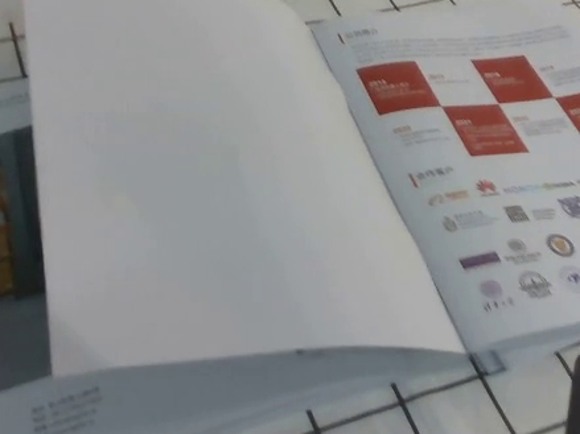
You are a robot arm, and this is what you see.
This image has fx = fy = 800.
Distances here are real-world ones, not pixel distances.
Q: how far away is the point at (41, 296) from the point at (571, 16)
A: 16.9 inches
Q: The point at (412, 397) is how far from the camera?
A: 16.3 inches
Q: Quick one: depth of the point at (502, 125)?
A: 20.5 inches
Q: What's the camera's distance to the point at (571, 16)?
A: 23.6 inches
